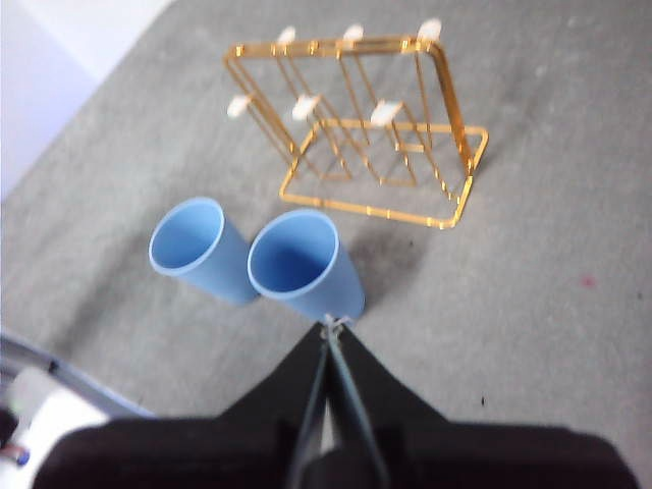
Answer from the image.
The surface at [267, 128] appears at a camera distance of 0.65 m.
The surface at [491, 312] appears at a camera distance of 0.40 m.
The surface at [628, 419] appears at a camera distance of 0.33 m.
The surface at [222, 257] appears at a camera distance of 0.43 m.
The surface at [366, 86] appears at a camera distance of 0.62 m.
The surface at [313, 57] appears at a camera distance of 0.70 m.
